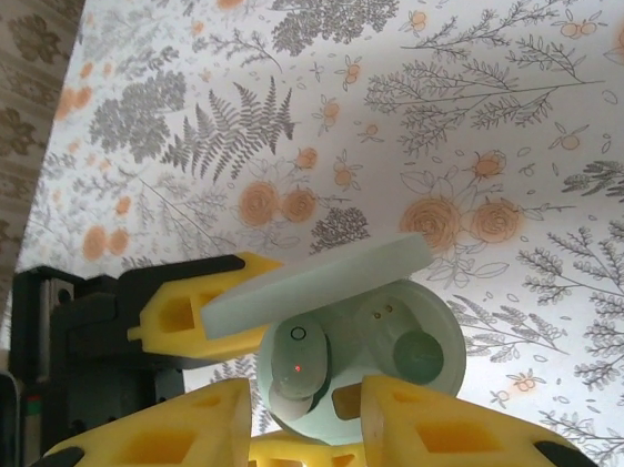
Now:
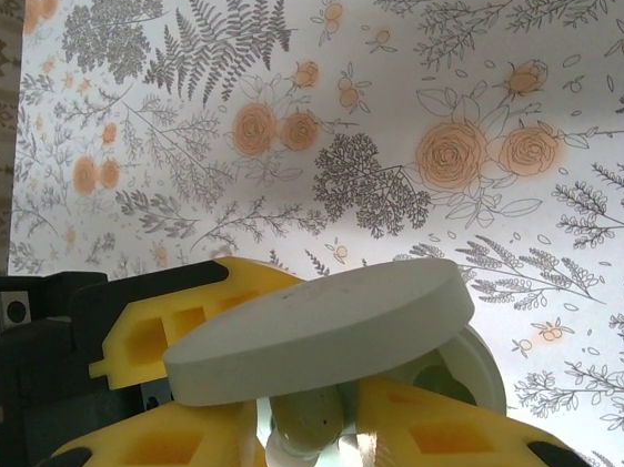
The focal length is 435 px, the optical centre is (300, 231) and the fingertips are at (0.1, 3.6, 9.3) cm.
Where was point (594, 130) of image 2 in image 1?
[546, 205]
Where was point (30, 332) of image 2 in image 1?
[81, 304]
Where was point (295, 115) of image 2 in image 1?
[296, 192]
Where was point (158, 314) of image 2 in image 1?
[187, 293]
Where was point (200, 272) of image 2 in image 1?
[223, 262]
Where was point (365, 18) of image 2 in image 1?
[357, 115]
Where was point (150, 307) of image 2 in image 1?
[181, 287]
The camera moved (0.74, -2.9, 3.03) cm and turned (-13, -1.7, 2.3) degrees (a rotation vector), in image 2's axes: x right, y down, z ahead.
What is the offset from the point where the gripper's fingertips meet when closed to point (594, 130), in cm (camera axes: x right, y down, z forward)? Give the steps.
In image 1: (546, 205)
Lens distortion: small
Without the rotation = (546, 205) rotated by (13, 1.7, -2.3) degrees = (571, 90)
Disparity in y = 90 - 130 = -40 px
Pixels from centre = 90 - 231 = -141 px
Depth = (focal length * move down - pixels from centre * move ahead) / disparity = (435 * (-2.9) - (-141) * 3.03) / (-40) = (-1261.5 - (-427.23)) / (-40) = -834.27 / (-40) = 20.9 cm
Right of the camera ≈ 14.4 cm
Down from the camera ≈ -4.9 cm
From the fingertips = (right, down, depth) - fingertips = (14.4, -4.9, 20.9) - (0.1, 3.6, 9.3) = (14.3, -8.5, 11.6) cm
Is that point where the fingertips would close? no
